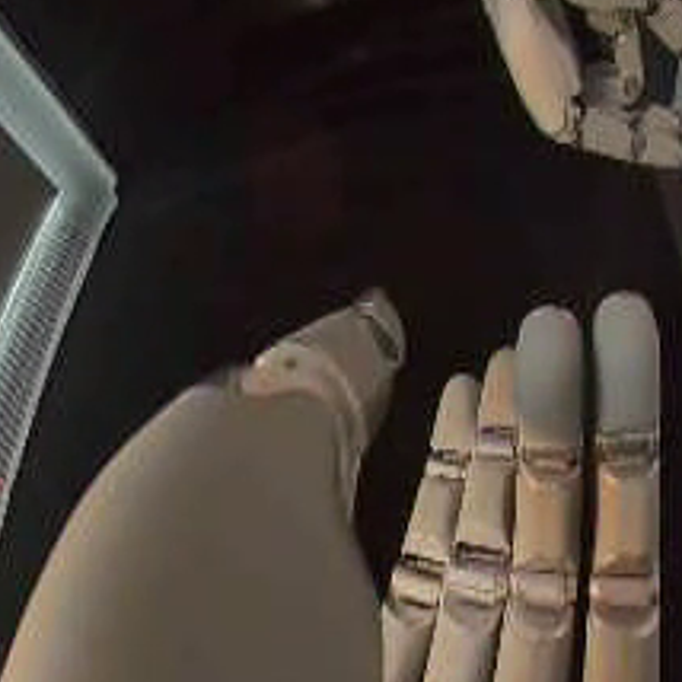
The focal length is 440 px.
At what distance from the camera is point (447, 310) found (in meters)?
0.752

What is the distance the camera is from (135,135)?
1.572m

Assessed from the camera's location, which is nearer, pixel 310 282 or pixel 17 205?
pixel 310 282

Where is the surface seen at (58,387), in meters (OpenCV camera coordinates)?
(-0.896, 0.074, 1.206)

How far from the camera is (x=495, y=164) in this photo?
2.847ft

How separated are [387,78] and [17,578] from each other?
1.507 meters

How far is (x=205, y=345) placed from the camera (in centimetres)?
97.8

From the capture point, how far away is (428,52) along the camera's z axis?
44.96 inches

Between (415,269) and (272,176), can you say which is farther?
(272,176)

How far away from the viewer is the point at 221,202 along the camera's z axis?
1.218 meters

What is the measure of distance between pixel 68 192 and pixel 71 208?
6.1 centimetres

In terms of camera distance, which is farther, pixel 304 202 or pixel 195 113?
pixel 195 113

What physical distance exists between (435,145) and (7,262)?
4.571 feet

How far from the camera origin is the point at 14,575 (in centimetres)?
92.6

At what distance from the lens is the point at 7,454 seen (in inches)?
43.01

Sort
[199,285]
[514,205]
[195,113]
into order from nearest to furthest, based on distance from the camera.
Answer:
[514,205] < [199,285] < [195,113]

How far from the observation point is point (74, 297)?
140.0 centimetres

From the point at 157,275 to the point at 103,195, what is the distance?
0.665m

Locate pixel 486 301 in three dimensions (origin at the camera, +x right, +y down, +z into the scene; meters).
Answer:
(0.246, -0.061, 0.727)

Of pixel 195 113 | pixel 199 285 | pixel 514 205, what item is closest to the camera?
pixel 514 205

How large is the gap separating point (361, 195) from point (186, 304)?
1.589 ft

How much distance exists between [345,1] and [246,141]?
17.91 inches

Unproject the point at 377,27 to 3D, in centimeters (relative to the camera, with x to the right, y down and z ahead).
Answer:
(10.9, -76.0, 121.1)
